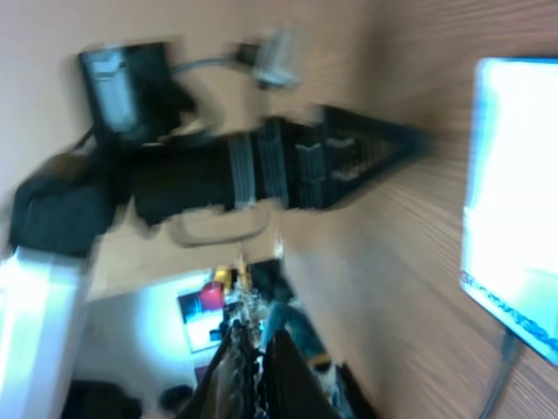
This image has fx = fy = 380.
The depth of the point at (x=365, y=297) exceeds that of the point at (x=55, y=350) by 17.1 cm.
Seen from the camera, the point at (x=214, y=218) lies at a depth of 97.1 cm.
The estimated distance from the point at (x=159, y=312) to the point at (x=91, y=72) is 366.5 cm.
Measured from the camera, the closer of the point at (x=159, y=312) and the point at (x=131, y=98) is the point at (x=131, y=98).
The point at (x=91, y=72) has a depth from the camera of 22.8 cm.
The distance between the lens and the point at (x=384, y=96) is 30.8 cm.
